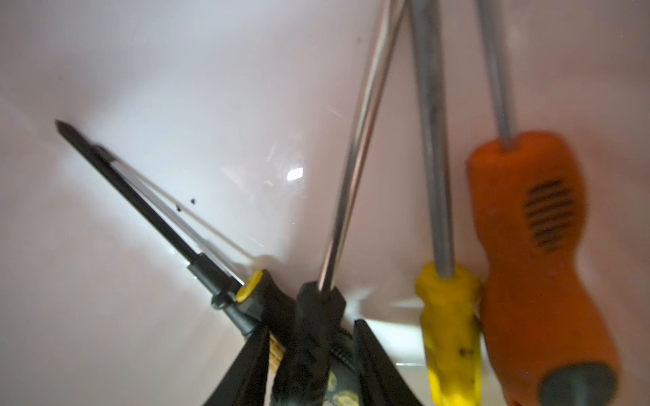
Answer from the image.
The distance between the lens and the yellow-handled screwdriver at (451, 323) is 3.0 in.
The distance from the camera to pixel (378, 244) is 3.4 in.
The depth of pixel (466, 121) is 2.4 in.
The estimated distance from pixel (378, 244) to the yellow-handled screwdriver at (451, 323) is 1.3 in.
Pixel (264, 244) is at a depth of 3.7 in.
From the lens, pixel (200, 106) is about 2.9 in away.
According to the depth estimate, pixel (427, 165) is 2.7 in from the camera.
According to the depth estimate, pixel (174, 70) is 2.8 in from the camera.
